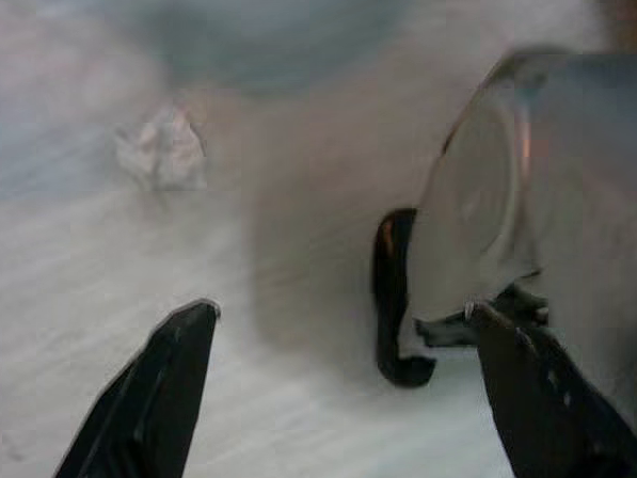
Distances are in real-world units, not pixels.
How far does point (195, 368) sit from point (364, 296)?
1.383ft

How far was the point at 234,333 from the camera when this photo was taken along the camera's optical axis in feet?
1.60

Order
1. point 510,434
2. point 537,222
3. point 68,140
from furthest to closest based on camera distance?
1. point 68,140
2. point 537,222
3. point 510,434

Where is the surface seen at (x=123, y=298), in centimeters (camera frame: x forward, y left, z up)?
(47.2, 21.4, -6.5)

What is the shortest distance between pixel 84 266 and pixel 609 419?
0.49 metres

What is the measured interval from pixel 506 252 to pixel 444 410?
412 millimetres

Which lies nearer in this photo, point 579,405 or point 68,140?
point 579,405

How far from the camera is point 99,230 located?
0.46 m

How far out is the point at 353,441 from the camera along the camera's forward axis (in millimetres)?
520

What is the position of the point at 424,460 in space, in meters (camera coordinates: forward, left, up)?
(0.533, -0.129, -0.271)

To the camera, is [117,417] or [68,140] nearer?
[117,417]

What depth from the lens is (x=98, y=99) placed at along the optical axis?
0.43m

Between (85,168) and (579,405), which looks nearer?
(579,405)

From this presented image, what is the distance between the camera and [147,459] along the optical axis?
0.224 ft

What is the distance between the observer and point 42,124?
432mm

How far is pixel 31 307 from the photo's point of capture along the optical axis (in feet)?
1.51

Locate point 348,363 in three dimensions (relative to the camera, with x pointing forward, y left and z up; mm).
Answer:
(508, -34, -145)

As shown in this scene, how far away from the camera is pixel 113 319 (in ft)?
1.55

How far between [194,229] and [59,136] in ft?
0.53

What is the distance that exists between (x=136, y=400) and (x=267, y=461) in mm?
501

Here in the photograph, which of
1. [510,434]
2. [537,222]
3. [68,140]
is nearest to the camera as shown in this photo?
[510,434]

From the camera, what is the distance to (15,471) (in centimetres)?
47.8
